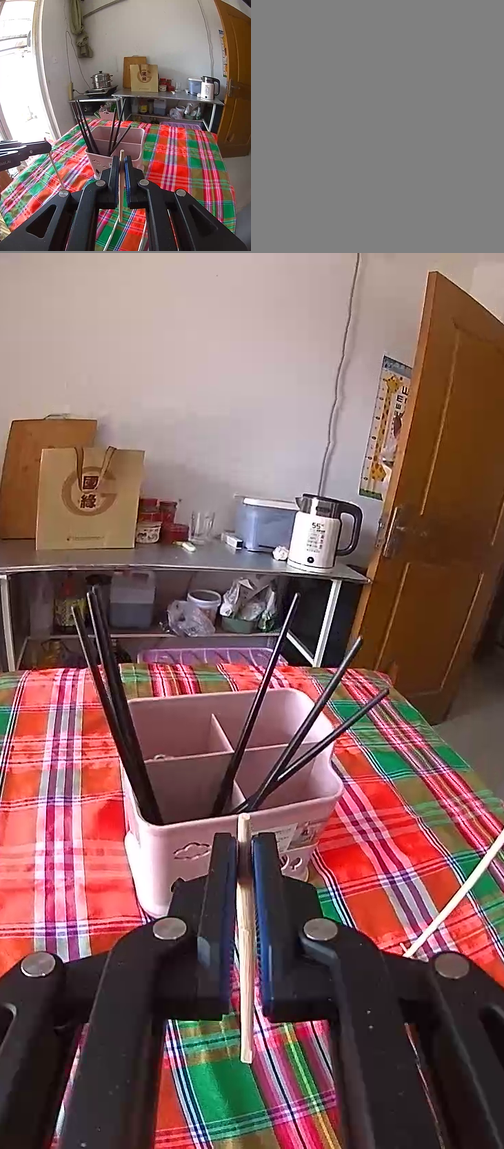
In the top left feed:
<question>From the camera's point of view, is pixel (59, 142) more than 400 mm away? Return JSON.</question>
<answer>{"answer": true}</answer>
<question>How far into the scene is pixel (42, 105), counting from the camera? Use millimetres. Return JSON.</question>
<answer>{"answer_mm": 1202}</answer>
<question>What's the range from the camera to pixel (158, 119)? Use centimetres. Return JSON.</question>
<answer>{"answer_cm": 157.6}</answer>
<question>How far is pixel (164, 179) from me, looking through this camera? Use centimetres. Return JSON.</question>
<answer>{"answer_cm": 31.7}</answer>
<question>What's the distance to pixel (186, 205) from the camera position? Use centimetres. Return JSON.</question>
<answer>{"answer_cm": 5.1}</answer>
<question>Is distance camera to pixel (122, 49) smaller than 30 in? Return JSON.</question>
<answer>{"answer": false}</answer>
